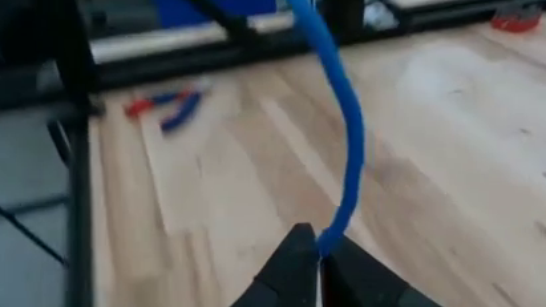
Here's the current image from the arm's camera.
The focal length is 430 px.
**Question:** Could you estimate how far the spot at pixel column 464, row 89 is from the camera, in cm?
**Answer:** The depth is 48.7 cm.

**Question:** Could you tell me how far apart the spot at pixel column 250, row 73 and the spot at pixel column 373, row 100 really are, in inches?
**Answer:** I'd say 6.4 in.

